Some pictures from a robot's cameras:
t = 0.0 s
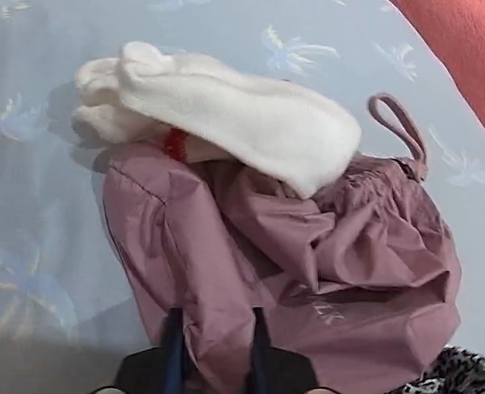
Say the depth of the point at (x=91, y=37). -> 0.186 m
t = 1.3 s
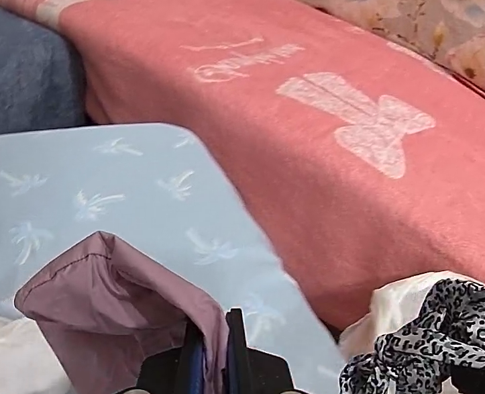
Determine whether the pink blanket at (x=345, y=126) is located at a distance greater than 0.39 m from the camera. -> yes
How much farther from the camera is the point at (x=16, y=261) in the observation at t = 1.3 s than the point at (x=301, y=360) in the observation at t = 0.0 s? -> 0.218 m
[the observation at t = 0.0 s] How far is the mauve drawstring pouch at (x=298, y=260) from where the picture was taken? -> 0.124 m
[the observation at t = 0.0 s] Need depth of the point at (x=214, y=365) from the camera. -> 0.102 m
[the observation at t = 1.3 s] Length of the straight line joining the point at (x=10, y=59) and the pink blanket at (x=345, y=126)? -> 0.559 m
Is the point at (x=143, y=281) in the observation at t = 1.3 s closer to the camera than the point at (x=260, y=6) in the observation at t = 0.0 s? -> yes
